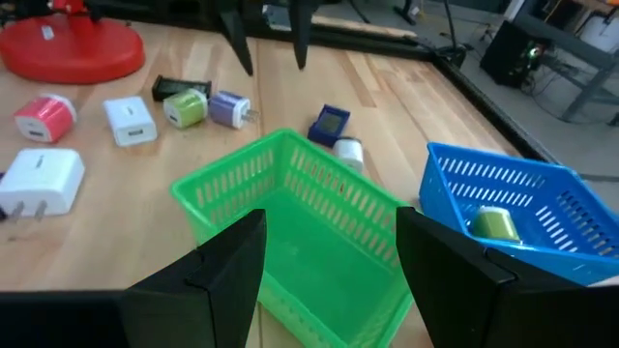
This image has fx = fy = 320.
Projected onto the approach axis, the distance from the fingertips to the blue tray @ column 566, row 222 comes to 16.2 centimetres.
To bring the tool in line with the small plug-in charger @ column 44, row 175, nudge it left.
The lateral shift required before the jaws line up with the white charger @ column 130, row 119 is 17.6 centimetres to the left.
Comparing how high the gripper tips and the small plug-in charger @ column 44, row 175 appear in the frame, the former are lower.
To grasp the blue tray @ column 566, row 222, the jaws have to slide right.
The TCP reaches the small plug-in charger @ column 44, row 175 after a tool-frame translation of 19.8 centimetres to the left, 2.5 centimetres down and 10.9 centimetres forward.
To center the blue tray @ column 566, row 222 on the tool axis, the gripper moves 23.1 centimetres to the right and 9.3 centimetres down.
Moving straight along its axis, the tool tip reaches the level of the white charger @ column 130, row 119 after 19.2 centimetres.
